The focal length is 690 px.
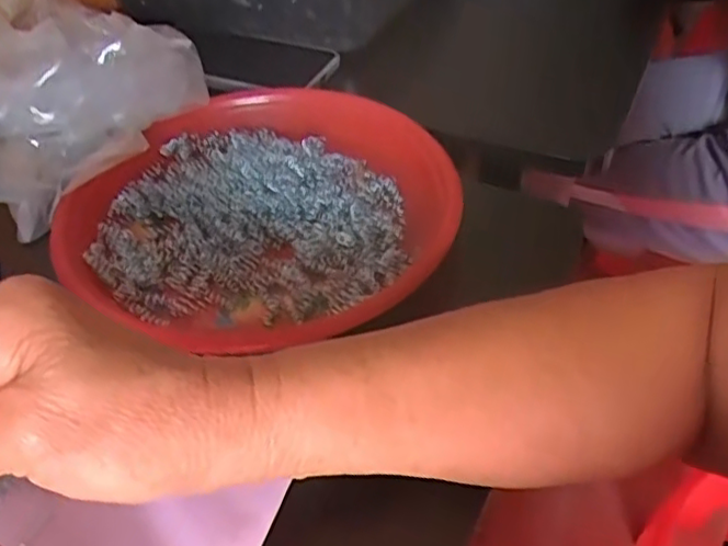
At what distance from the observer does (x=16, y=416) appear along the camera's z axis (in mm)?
196

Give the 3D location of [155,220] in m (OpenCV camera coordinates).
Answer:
(-0.132, -0.033, 0.438)

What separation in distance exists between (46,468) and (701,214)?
76.4cm

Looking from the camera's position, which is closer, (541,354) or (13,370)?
(13,370)

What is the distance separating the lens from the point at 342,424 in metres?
0.25

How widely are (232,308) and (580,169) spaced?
26.1 centimetres

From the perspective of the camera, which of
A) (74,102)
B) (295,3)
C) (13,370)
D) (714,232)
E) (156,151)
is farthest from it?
(714,232)

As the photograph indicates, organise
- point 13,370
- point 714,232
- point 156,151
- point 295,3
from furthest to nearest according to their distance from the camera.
point 714,232 → point 295,3 → point 156,151 → point 13,370

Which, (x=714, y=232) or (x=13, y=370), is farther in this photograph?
(x=714, y=232)

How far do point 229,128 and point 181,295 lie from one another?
16.0 cm

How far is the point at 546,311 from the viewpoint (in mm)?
299

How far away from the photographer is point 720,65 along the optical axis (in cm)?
82.4

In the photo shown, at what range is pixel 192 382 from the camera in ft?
0.74

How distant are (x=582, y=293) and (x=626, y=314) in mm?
21

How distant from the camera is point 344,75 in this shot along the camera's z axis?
1.905ft

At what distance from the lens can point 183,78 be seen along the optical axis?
0.45 meters

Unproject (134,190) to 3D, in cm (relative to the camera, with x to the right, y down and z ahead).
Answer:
(-15.1, -5.4, 45.5)

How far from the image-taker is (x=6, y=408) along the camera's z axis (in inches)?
7.80

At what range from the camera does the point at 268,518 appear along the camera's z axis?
0.29m

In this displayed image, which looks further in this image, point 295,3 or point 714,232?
point 714,232

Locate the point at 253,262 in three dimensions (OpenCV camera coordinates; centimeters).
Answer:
(-6.4, -0.6, 40.4)

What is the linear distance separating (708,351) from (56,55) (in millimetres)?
355

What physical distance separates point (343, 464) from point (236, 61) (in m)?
0.47
